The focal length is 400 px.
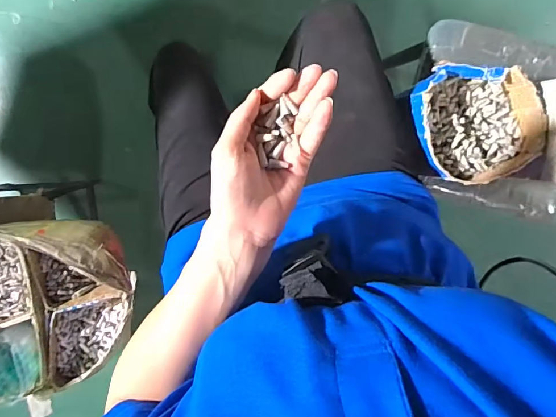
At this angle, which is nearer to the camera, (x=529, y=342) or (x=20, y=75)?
(x=529, y=342)

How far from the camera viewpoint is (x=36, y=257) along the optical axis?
0.624 metres

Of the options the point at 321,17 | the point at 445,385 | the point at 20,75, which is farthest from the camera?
the point at 20,75

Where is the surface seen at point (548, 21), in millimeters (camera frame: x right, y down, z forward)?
(697, -499, 1174)

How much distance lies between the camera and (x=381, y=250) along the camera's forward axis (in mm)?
385

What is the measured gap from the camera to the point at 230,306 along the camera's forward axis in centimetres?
33.3

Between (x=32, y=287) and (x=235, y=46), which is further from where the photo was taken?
(x=235, y=46)

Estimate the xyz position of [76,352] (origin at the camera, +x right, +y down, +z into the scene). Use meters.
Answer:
(-0.364, 0.259, 0.696)

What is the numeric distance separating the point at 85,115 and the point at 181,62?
649 mm

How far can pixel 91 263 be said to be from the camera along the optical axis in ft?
2.150

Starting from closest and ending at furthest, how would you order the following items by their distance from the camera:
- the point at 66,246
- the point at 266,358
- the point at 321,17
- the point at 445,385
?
the point at 445,385 < the point at 266,358 < the point at 321,17 < the point at 66,246

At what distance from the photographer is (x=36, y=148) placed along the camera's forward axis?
101.0 cm

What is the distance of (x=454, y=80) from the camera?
23.70 inches

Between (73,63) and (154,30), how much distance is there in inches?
9.41

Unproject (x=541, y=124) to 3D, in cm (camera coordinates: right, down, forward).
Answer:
(33.1, -11.3, 58.5)

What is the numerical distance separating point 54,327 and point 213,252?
0.521 metres

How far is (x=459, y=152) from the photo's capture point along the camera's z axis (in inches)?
24.06

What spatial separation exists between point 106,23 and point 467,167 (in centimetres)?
90.7

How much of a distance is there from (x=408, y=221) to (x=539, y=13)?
104.8 centimetres

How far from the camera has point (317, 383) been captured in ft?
0.785

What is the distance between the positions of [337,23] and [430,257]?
1.147ft

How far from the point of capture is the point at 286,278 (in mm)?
331

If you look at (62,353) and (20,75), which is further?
(20,75)
